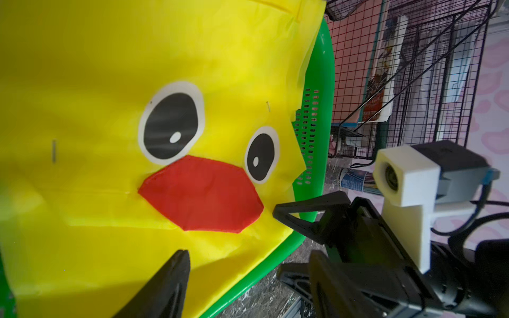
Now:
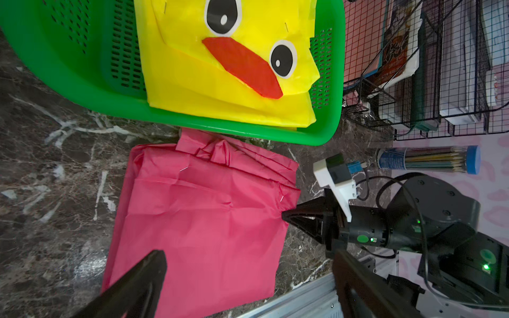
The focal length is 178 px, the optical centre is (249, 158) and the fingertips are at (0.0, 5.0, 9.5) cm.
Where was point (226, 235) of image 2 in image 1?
out of view
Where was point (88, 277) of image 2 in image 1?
out of view
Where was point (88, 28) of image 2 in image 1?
out of view
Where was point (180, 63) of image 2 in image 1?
[100, 249]
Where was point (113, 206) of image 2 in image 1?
out of view
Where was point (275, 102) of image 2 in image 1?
[255, 226]
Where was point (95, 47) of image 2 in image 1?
out of view
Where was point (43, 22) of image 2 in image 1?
out of view
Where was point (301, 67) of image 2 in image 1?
[285, 158]
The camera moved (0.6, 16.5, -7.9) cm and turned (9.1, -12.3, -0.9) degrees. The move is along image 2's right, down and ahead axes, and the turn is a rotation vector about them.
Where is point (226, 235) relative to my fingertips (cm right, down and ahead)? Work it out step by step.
In image 1: out of view, so can't triangulate
Depth ~ 28.4 cm
Right of the camera ~ -3.8 cm
Down from the camera ~ 11.5 cm
From the fingertips = (right, down, depth) - fingertips = (-3.8, 11.5, 28.4) - (0.0, 5.0, 9.5) = (-3.8, 6.5, 18.9) cm
If I closed now, would that point be between the fingertips? no
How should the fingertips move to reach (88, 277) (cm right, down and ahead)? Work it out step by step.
In image 1: out of view, so can't triangulate
Depth ~ 20.7 cm
Right of the camera ~ -18.8 cm
Down from the camera ~ 13.1 cm
From the fingertips = (right, down, depth) - fingertips = (-18.8, 13.1, 20.7) - (0.0, 5.0, 9.5) = (-18.8, 8.1, 11.2) cm
If I closed now, would that point be between the fingertips? no
